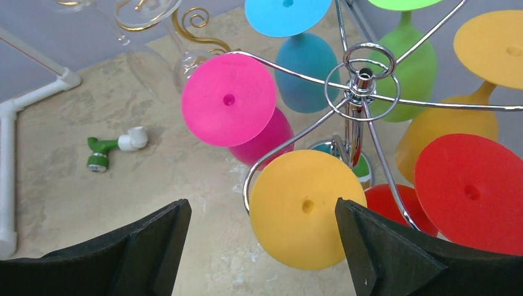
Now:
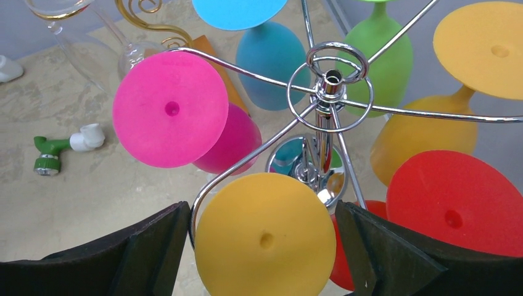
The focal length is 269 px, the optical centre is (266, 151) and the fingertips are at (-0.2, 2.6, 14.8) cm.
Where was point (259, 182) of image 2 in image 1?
[302, 157]
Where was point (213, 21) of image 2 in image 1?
[264, 30]
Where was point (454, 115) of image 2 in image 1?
[474, 106]
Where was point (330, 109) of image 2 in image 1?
[361, 102]
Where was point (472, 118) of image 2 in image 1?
[492, 107]
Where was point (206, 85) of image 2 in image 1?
[258, 81]
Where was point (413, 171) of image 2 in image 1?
[437, 150]
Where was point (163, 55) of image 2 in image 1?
[223, 57]
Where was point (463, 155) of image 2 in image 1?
[482, 138]
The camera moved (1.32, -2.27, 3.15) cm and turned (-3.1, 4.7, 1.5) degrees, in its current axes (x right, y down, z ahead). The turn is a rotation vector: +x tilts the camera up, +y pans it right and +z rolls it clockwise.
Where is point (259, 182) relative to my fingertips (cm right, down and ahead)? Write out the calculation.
Same point in image 1: (302, 157)
Lens distortion: small
Without the rotation = (302, 157) rotated by (3.1, -4.7, -1.5) degrees = (280, 142)
Disparity in y = 142 − 182 = -40 px
Pixels from centre = 142 − 151 = -9 px
Depth = (focal length × move down − pixels from centre × move ahead) ÷ disparity = (269 × (-2.27) − (-9) × 3.15) ÷ (-40) = (-610.63 − (-28.35)) ÷ (-40) = -582.28 ÷ (-40) = 14.6 cm
Right of the camera = (x − centre x) × depth ÷ focal length = (259 − 266) × 14.6 ÷ 269 = -0.4 cm
Down from the camera = (y − centre y) × depth ÷ focal length = (182 − 151) × 14.6 ÷ 269 = 1.7 cm
Offset = (right, down, depth) − fingertips = (-0.4, 1.7, 14.6) − (-0.2, 2.6, 14.8) = (-0.2, -0.9, -0.2) cm
Between the fingers? maybe
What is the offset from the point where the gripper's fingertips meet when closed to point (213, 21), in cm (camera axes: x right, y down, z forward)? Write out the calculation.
Same point in image 1: (264, 30)
Lens distortion: small
Without the rotation = (264, 30) rotated by (3.1, -4.7, -1.5) degrees = (238, 12)
Disparity in x = 238 − 213 = 25 px
Pixels from centre = 238 − 266 = -28 px
Depth = (focal length × move right − pixels from centre × move ahead) ÷ disparity = (269 × 1.32 − (-28) × 3.15) ÷ 25 = (355.08 − (-88.2)) ÷ 25 = 443.28 ÷ 25 = 17.7 cm
Right of the camera = (x − centre x) × depth ÷ focal length = (213 − 266) × 17.7 ÷ 269 = -3.5 cm
Down from the camera = (y − centre y) × depth ÷ focal length = (21 − 151) × 17.7 ÷ 269 = -8.6 cm
Offset = (right, down, depth) − fingertips = (-3.5, -8.6, 17.7) − (-0.2, 2.6, 14.8) = (-3.3, -11.2, 2.9) cm
Between the fingers? no
